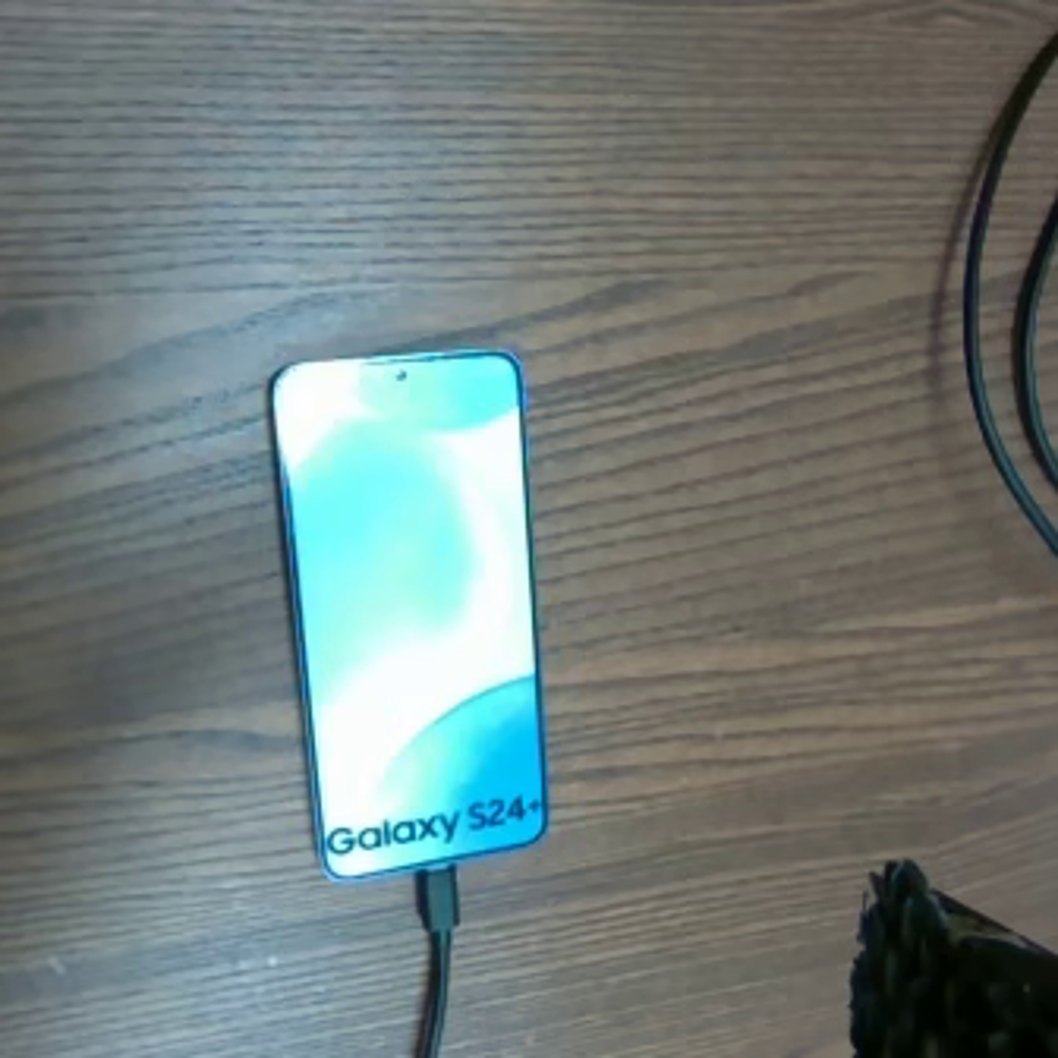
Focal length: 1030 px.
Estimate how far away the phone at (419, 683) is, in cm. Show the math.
Physical size: about 15.8 cm
Edge pixels: (394, 356), (433, 864)
Apparent size = sqrt((433 - 394)^2 + (864 - 356)^2) = 509 px
Depth = focal length * physical size / apparent size = 1030 * 15.8 / 509 = 32.0 cm
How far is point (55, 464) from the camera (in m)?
0.29
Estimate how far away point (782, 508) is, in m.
0.35
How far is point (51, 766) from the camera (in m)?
0.30
